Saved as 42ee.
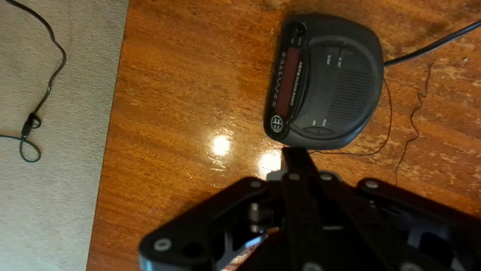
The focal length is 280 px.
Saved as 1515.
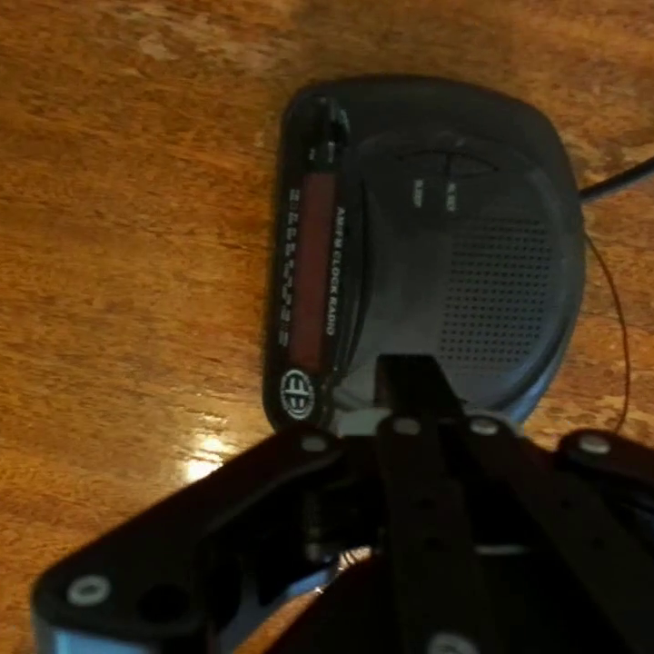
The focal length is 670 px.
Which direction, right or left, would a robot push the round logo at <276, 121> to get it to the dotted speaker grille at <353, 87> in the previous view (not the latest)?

right

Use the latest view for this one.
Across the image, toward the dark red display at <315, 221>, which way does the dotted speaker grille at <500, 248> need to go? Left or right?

left

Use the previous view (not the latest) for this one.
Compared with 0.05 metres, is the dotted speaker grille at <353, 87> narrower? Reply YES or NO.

YES

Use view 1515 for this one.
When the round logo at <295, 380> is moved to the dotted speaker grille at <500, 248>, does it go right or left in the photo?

right

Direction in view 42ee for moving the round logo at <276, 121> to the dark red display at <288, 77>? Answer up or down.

up

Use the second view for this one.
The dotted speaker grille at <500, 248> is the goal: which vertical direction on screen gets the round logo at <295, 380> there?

up

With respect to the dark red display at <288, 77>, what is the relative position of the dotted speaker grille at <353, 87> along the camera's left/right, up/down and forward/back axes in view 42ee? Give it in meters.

0.060 metres to the right / 0.014 metres down / 0.018 metres back

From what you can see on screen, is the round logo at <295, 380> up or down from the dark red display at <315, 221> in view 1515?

down

